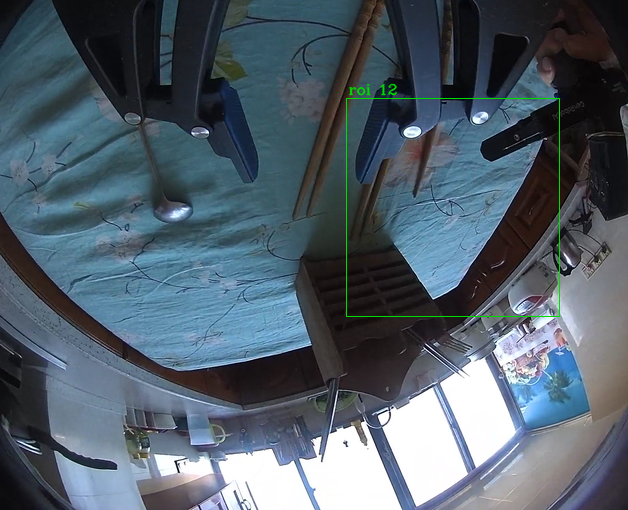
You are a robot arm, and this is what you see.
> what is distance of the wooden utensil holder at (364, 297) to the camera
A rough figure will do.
0.25 meters.
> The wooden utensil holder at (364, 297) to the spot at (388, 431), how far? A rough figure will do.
1.81 meters.
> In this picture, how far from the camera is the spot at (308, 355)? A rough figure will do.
1.15 meters.
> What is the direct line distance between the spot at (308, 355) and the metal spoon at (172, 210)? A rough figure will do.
1.16 meters.
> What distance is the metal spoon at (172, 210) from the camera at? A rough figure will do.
0.17 meters.
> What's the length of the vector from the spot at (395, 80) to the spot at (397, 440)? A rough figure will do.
2.05 meters.
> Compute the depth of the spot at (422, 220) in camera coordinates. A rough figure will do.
0.29 meters.
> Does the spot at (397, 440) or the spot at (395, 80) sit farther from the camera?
The spot at (397, 440).
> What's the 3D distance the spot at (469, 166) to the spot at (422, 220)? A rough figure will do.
0.10 meters.
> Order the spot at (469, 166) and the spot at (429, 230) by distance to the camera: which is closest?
The spot at (469, 166).
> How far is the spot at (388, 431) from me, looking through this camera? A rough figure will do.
1.31 meters.
